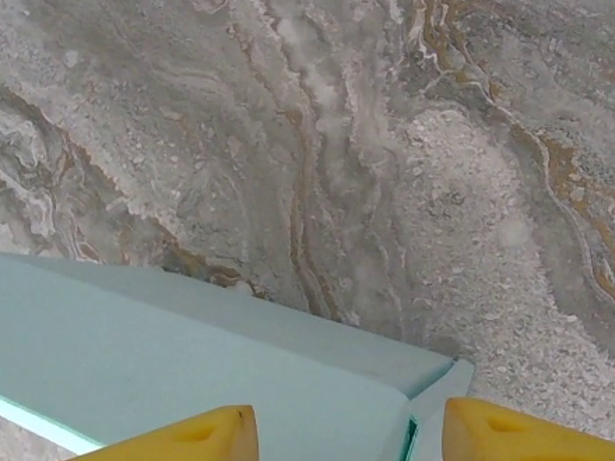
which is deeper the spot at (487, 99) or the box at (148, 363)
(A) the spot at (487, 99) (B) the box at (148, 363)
A
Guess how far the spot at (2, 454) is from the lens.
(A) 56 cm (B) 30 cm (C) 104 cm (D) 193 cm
B
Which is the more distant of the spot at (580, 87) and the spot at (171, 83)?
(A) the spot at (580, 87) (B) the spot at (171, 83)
B
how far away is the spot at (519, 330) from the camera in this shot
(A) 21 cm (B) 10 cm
A
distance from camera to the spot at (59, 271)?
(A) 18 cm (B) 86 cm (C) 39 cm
A
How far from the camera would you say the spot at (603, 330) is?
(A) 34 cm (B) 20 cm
B
